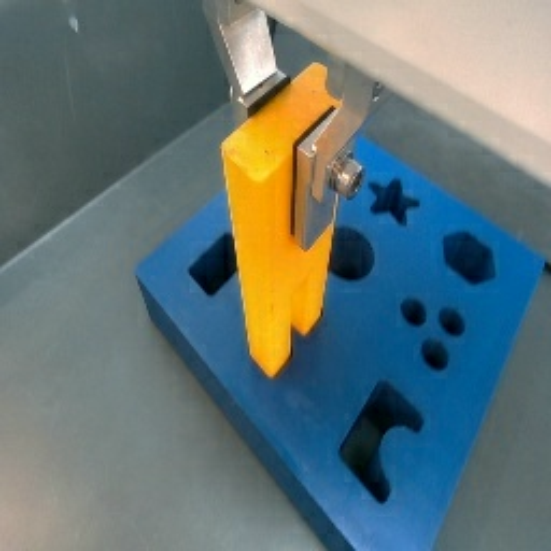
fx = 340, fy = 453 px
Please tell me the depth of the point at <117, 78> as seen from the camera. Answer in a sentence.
The camera sees the point at <117, 78> at a depth of 0.340 m.
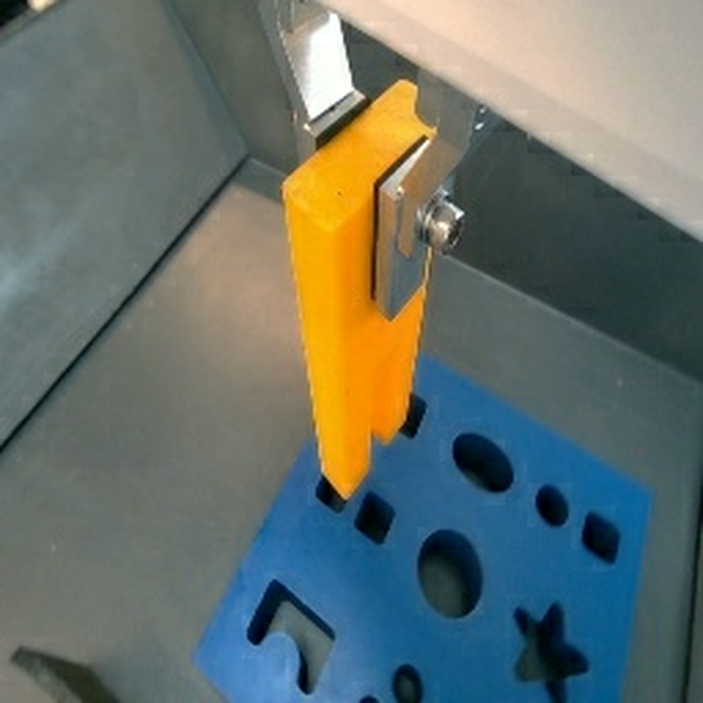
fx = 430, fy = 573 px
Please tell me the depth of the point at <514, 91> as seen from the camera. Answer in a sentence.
The camera sees the point at <514, 91> at a depth of 0.069 m.
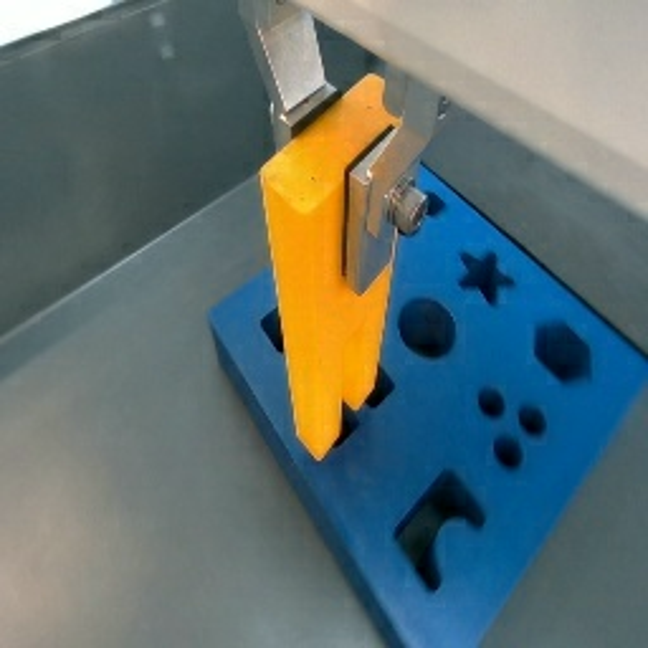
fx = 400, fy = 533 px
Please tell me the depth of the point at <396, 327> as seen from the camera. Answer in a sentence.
The camera sees the point at <396, 327> at a depth of 0.291 m.
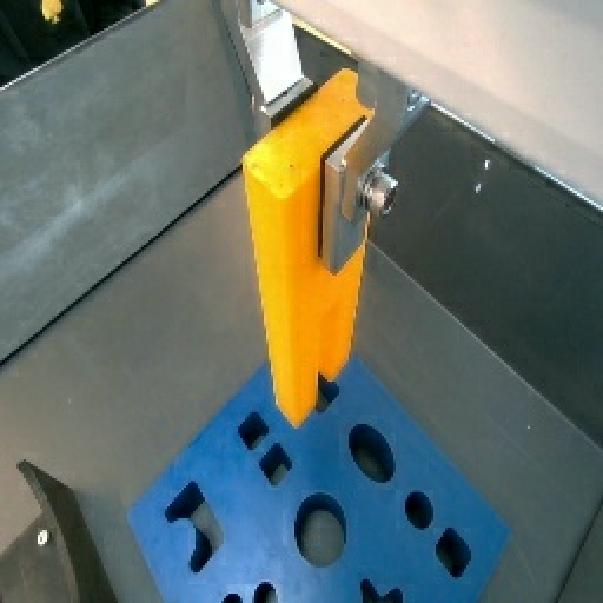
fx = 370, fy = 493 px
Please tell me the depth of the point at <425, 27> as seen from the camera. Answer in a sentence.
The camera sees the point at <425, 27> at a depth of 0.066 m.
